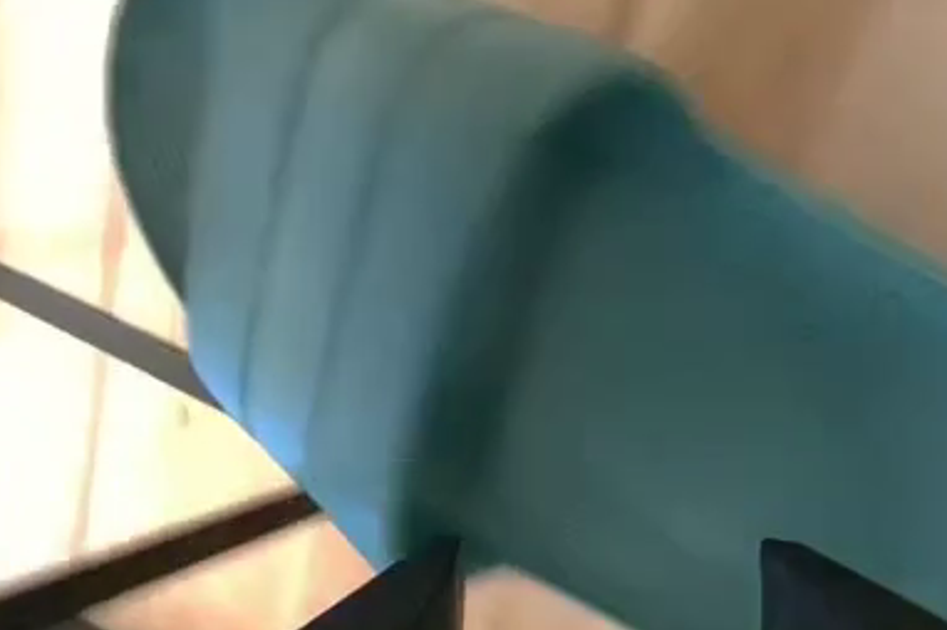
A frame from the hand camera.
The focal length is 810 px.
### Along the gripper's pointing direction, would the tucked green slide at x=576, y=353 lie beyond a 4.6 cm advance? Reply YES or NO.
YES

